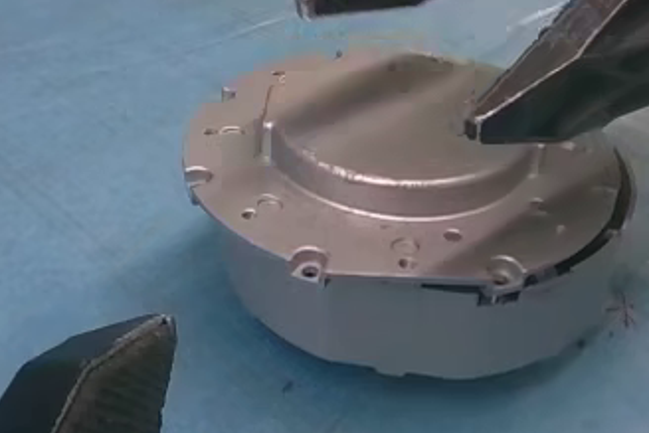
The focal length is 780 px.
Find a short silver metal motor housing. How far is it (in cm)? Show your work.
Pixel: (398, 246)
Edge pixels: (184, 177), (616, 249)
Size in pixels = √((616 - 184)² + (249 - 177)²) = 438 px
Physical size ≈ 8.7 cm
Depth = focal length × physical size / size in pixels = 780 × 8.7 / 438 = 15.5 cm
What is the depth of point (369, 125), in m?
0.161
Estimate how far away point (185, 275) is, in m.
0.195
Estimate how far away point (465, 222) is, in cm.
14.8
